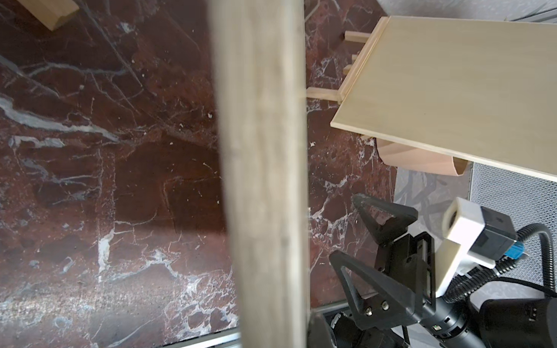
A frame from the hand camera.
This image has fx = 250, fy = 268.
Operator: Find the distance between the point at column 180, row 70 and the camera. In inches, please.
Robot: Close to 13.1 inches.
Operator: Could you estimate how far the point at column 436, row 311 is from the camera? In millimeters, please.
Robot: Around 247 millimeters.
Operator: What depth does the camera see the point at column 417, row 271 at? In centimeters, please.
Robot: Close to 24.4 centimeters.
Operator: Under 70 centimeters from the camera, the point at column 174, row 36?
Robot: Yes
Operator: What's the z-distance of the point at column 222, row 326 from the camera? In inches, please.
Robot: The camera is 15.1 inches from the point at column 222, row 326.
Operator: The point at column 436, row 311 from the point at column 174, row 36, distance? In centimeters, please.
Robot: Around 41.6 centimeters, point to point.
